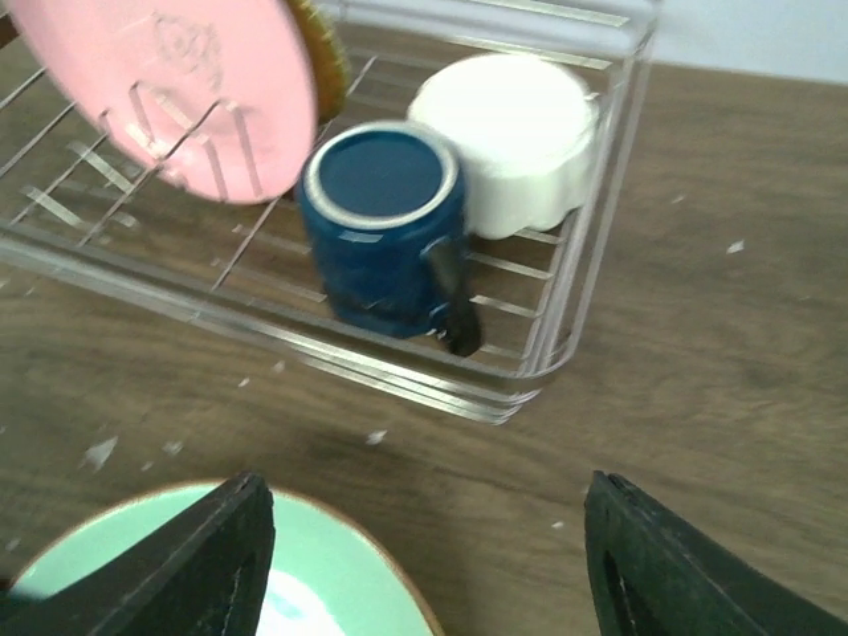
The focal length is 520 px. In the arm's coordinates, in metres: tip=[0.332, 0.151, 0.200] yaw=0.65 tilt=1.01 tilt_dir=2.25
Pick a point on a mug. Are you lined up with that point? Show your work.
Mug: at (380, 191)
Where the gripper would land if it went straight down: (449, 593)
Offset right in the image ≈ -0.026 m
Offset up in the image ≈ 0.157 m
Image right, in the arm's axes = (cos(yaw), sin(yaw)) = (cos(0.65), sin(0.65)) = (0.796, 0.605)
Image up, in the arm's axes = (-sin(yaw), cos(yaw)) = (-0.605, 0.796)
Move = offset right × image right + offset up × image up = -0.026 × (0.796, 0.605) + 0.157 × (-0.605, 0.796) = (-0.116, 0.109) m
Target = tip + move = (0.332, 0.151) + (-0.116, 0.109) = (0.216, 0.260) m
Length of the move = √((-0.116)² + 0.109²) = 0.159 m
Lined up (within 0.02 m)? 0.159 ≥ 0.02, so no
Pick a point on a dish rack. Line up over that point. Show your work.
Dish rack: at (89, 221)
Where the gripper would land if it went straight down: (449, 593)
Offset right in the image ≈ -0.269 m
Offset up in the image ≈ 0.250 m
Image right, in the arm's axes = (cos(yaw), sin(yaw)) = (cos(0.65), sin(0.65)) = (0.796, 0.605)
Image up, in the arm's axes = (-sin(yaw), cos(yaw)) = (-0.605, 0.796)
Move = offset right × image right + offset up × image up = -0.269 × (0.796, 0.605) + 0.250 × (-0.605, 0.796) = (-0.365, 0.036) m
Target = tip + move = (0.332, 0.151) + (-0.365, 0.036) = (-0.033, 0.187) m
Length of the move = √((-0.365)² + 0.036²) = 0.367 m
Lined up before moving (within 0.02 m)? 0.367 ≥ 0.02, so no
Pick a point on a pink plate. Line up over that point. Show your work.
Pink plate: at (146, 66)
Where the gripper would land if it went straight down: (449, 593)
Offset right in the image ≈ -0.187 m
Offset up in the image ≈ 0.293 m
Image right, in the arm's axes = (cos(yaw), sin(yaw)) = (cos(0.65), sin(0.65)) = (0.796, 0.605)
Image up, in the arm's axes = (-sin(yaw), cos(yaw)) = (-0.605, 0.796)
Move = offset right × image right + offset up × image up = -0.187 × (0.796, 0.605) + 0.293 × (-0.605, 0.796) = (-0.326, 0.120) m
Target = tip + move = (0.332, 0.151) + (-0.326, 0.120) = (0.006, 0.271) m
Length of the move = √((-0.326)² + 0.120²) = 0.347 m
Lined up before moving (within 0.02 m)? 0.347 ≥ 0.02, so no
